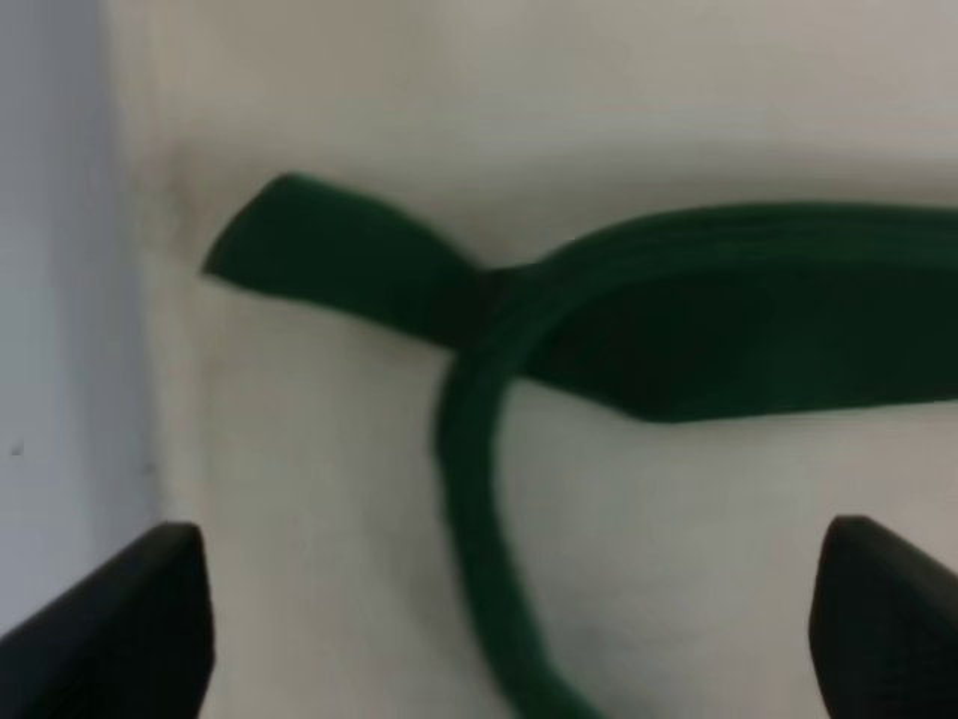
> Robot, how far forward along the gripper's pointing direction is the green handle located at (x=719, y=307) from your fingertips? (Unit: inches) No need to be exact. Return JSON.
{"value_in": 5}
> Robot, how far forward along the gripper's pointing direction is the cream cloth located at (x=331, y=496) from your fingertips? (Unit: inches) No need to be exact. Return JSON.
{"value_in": 5}
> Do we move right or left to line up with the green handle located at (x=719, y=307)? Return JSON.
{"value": "right"}
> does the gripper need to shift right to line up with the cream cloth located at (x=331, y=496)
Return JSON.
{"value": false}
